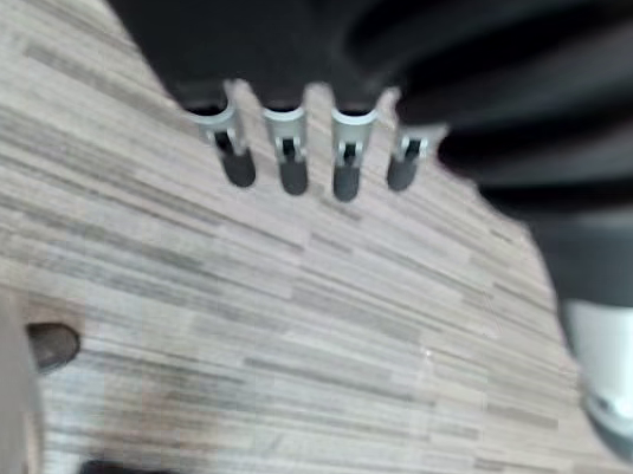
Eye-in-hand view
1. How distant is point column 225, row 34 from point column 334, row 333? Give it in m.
0.607 m
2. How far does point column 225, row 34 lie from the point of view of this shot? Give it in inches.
3.1 in
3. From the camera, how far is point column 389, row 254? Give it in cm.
69.3 cm
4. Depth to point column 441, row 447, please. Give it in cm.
69.4 cm
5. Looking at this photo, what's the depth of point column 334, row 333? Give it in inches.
25.3 in
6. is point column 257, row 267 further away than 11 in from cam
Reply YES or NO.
YES
